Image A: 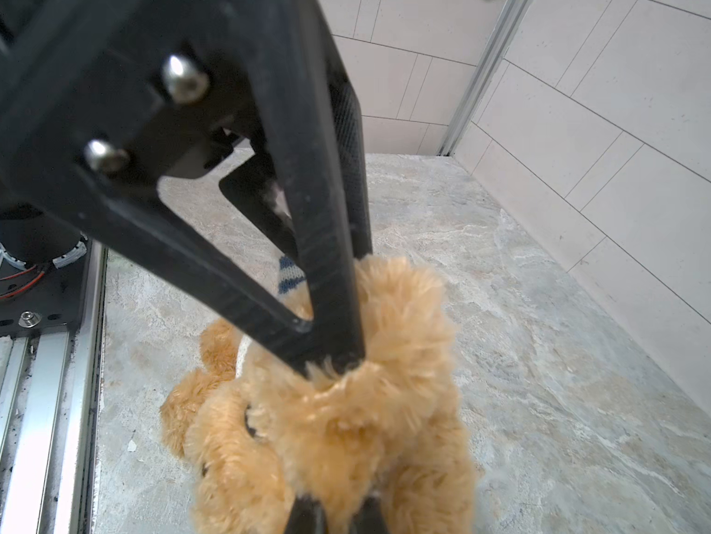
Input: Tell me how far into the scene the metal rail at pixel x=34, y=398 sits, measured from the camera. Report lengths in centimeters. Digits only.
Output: 23.0
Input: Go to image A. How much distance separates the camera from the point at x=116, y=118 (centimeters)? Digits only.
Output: 5.6
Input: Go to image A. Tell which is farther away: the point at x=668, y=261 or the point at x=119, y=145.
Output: point at x=668, y=261
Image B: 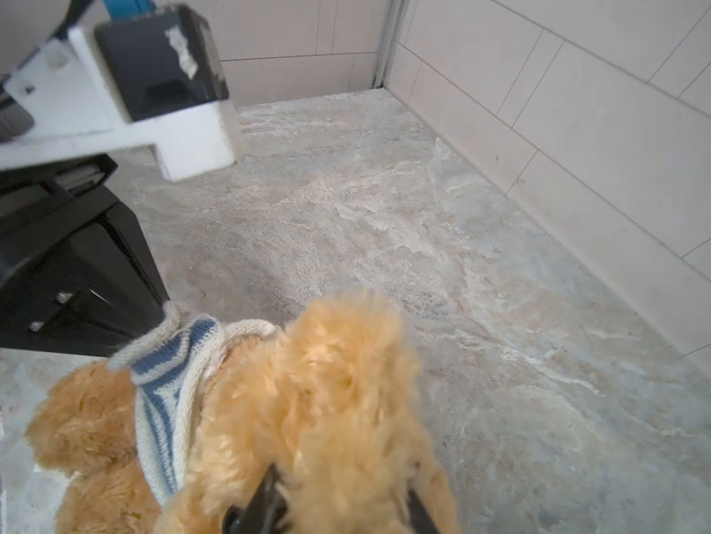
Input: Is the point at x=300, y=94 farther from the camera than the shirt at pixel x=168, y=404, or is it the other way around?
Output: point at x=300, y=94
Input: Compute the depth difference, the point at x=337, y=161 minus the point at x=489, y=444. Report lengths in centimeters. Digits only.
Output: 22.9
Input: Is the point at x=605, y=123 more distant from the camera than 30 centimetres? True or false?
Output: True.
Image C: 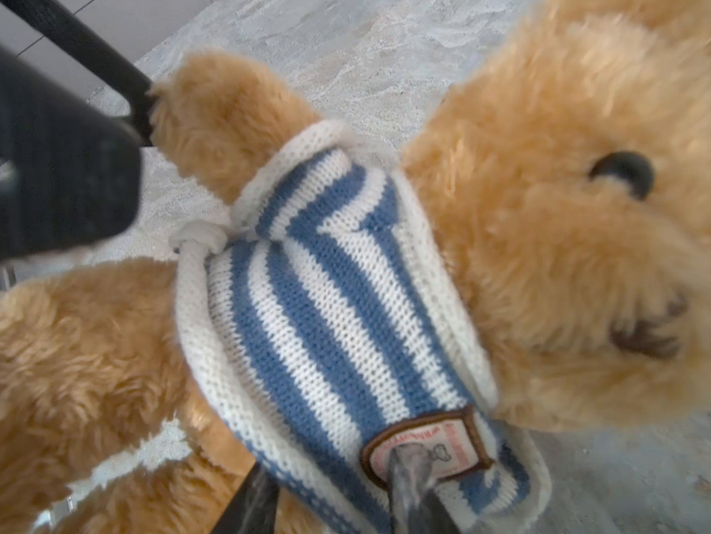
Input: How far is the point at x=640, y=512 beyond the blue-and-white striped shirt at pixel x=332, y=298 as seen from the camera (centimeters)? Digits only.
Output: 4.5
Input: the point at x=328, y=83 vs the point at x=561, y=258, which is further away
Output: point at x=328, y=83
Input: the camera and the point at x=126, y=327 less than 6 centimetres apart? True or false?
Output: False.
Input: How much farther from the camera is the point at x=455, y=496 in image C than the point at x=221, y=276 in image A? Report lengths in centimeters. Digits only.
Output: 2.7
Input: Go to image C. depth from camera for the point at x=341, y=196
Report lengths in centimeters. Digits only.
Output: 9.9
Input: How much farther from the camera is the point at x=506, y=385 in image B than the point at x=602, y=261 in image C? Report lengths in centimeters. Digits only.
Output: 28.1
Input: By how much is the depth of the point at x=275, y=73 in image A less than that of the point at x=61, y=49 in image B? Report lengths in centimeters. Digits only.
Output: 4.3
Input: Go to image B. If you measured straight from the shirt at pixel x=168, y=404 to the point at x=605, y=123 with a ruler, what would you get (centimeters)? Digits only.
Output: 60.3
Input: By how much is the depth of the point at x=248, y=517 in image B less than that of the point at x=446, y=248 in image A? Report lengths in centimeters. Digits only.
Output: 48.3
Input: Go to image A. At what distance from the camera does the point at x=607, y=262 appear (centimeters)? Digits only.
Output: 58.2
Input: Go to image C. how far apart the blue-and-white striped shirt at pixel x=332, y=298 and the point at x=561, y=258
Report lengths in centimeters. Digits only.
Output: 5.8
